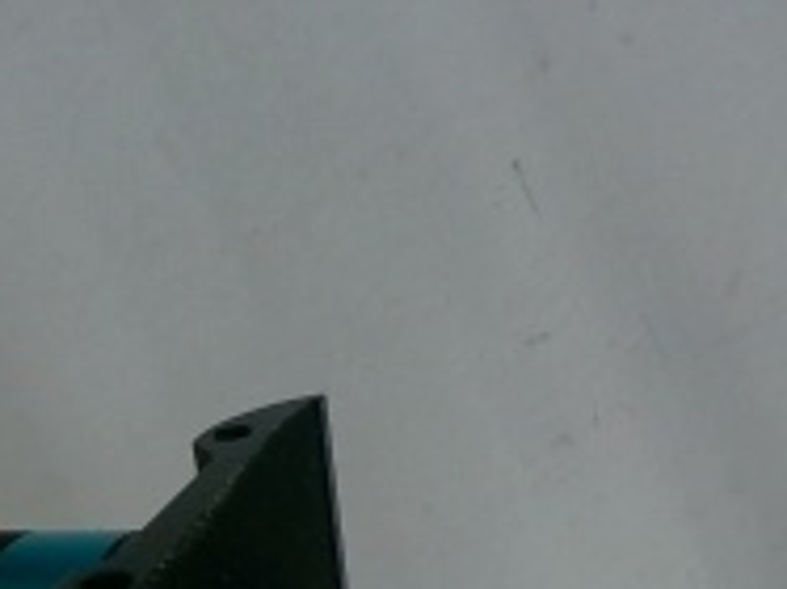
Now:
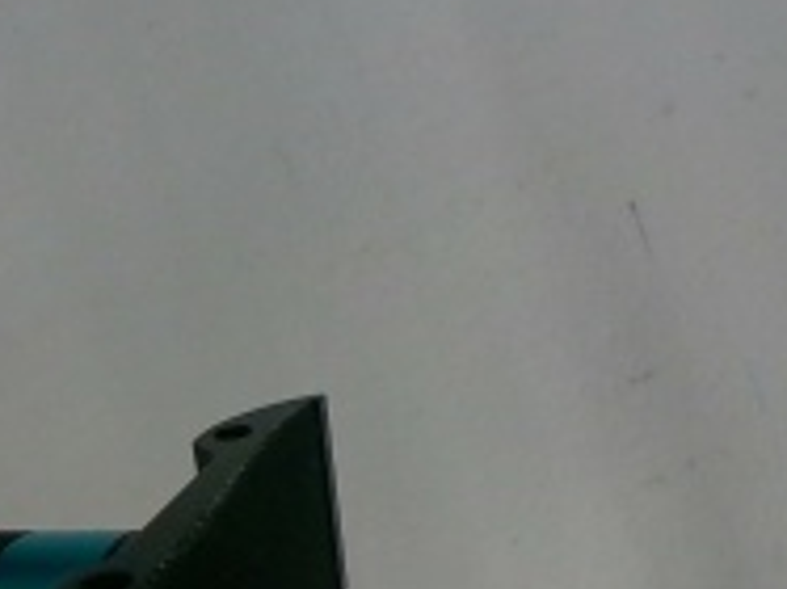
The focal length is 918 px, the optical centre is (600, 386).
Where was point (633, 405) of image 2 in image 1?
[533, 367]
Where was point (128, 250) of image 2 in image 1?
[27, 251]
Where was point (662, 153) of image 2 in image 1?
[542, 109]
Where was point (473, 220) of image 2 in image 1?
[358, 194]
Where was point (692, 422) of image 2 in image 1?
[594, 380]
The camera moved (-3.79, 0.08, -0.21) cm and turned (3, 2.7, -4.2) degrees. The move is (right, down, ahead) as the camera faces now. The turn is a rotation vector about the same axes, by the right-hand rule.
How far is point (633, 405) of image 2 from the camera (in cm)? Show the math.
Same point in image 1: (533, 367)
Lens distortion: small
Corrected for the turn = (533, 367) rotated by (-3, -2.7, 4.2) degrees = (489, 409)
Parallax in x = 489 - 633 = -144 px
Pixels from centre = 489 - 600 = -111 px
Depth = (focal length * move right - pixels from centre * move ahead) / parallax = (918 * (-3.79) - (-111) * (-0.21)) / (-144) = (-3479.22 - 23.31) / (-144) = -3502.53 / (-144) = 24.3 cm
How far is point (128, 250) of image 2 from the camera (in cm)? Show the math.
Same point in image 1: (27, 251)
Lens distortion: small
Corrected for the turn = (27, 251) rotated by (-3, -2.7, 4.2) degrees = (-20, 252)
Parallax in x = -20 - 128 = -148 px
Pixels from centre = -20 - 600 = -620 px
Depth = (focal length * move right - pixels from centre * move ahead) / parallax = (918 * (-3.79) - (-620) * (-0.21)) / (-148) = (-3479.22 - 130.2) / (-148) = -3609.42 / (-148) = 24.4 cm
